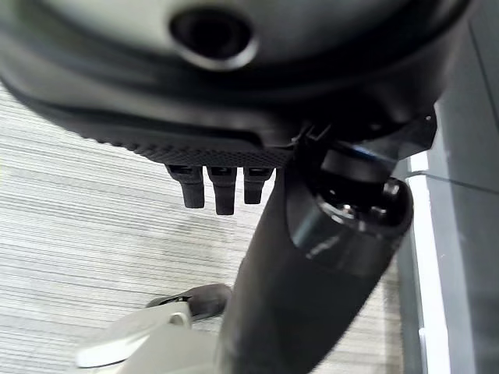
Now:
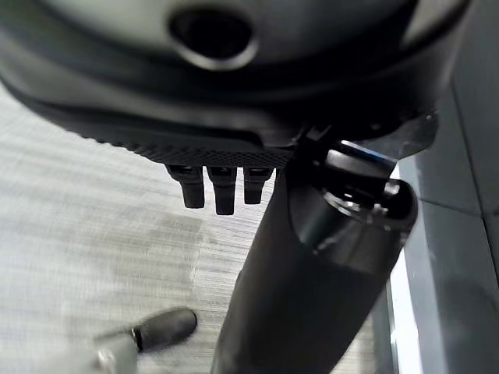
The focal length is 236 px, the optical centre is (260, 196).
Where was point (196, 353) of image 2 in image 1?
hidden
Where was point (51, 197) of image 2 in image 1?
[111, 176]
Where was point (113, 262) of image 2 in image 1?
[165, 233]
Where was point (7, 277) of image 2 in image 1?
[77, 244]
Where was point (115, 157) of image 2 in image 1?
hidden
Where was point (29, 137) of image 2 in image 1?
hidden
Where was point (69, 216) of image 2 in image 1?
[127, 193]
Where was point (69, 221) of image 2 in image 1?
[127, 197]
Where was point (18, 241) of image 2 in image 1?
[85, 213]
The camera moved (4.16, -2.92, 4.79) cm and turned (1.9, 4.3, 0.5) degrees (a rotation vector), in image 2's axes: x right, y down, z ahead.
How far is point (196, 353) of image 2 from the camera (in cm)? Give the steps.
Match in image 1: hidden, so can't triangulate
Depth by eye ≈ 52.0 cm
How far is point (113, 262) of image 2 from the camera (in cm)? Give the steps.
Match in image 1: (165, 233)
Lens distortion: small
Without the rotation = (165, 233) rotated by (-1.9, -4.3, -0.5) degrees = (143, 243)
Shift in x = 143 − 113 = 30 px
Pixels from centre = 143 − 260 = -117 px
Depth = (focal length × move right − pixels from centre × move ahead) / shift = (236 × 4.16 − (-117) × 4.79) / 30 = (981.76 − (-560.43)) / 30 = 1542.19 / 30 = 51.4 cm
